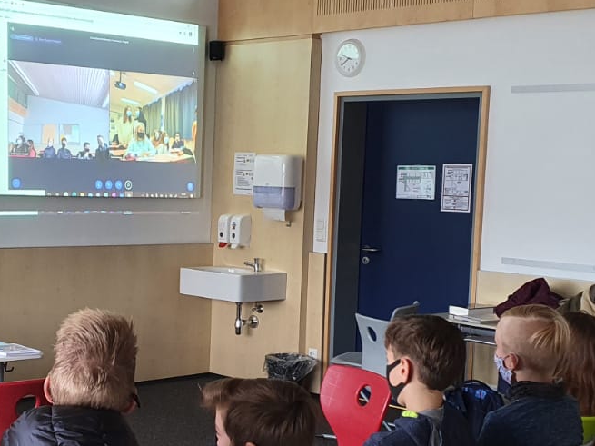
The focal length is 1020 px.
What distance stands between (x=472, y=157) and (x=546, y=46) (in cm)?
93

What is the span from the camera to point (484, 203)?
635 cm

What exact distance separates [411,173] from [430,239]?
47 centimetres

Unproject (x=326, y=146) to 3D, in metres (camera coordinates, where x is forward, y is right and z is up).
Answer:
(7.14, 0.19, 0.53)

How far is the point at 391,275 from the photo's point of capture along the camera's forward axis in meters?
7.21

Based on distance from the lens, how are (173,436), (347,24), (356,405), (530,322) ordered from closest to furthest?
(530,322) < (356,405) < (173,436) < (347,24)

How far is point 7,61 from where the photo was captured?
6.37 m

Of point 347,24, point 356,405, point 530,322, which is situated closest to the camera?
point 530,322

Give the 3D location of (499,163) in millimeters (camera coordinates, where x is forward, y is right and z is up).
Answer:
(6279, 1202, 352)

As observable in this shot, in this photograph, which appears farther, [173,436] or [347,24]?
[347,24]

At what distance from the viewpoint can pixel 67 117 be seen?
6700 mm

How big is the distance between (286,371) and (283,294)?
2.02ft

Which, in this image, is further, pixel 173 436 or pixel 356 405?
pixel 173 436

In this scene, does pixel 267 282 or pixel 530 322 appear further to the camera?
pixel 267 282

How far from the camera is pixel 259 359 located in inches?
295

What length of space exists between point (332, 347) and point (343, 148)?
1407 mm

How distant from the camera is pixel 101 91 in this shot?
6.89 metres

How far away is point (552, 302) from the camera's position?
5.71 metres

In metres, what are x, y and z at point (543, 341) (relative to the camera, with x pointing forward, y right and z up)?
(2.94, 0.69, -0.33)

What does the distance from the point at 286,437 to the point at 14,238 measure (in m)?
4.63

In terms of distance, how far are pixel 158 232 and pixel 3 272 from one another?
4.23ft

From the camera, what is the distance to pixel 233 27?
7555 mm

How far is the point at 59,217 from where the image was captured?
6764 mm
